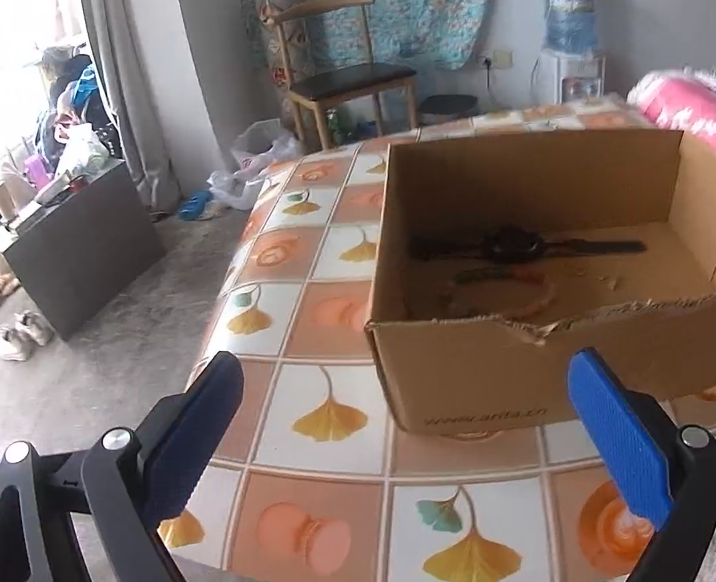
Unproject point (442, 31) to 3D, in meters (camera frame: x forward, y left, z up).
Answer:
(1.601, -0.369, 1.203)

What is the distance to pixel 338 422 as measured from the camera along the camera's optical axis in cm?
27.9

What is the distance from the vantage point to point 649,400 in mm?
74

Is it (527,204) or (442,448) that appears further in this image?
(527,204)

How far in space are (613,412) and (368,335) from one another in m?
0.125

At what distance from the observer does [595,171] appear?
328 millimetres

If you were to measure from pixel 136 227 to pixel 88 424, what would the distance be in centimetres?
70.4

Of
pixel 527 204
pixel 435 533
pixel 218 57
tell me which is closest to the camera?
pixel 435 533

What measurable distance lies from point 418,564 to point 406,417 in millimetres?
92

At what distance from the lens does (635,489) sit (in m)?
0.063

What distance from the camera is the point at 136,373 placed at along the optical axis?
101.4 cm

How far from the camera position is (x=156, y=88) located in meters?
1.401

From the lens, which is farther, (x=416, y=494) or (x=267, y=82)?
(x=267, y=82)

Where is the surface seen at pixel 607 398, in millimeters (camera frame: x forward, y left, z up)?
(82, -58, -28)

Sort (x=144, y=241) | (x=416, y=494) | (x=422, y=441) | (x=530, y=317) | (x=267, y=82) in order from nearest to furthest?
(x=416, y=494)
(x=422, y=441)
(x=530, y=317)
(x=144, y=241)
(x=267, y=82)

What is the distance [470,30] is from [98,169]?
5.467 feet

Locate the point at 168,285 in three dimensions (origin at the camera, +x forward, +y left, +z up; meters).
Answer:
(1.291, 0.650, 0.004)

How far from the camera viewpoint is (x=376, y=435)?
26.6 centimetres

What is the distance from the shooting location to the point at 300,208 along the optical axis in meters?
0.517

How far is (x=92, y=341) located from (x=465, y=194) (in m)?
1.288

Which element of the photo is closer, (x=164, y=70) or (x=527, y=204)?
(x=527, y=204)

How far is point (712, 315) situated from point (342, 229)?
37.7 centimetres

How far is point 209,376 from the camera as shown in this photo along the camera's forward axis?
0.328ft
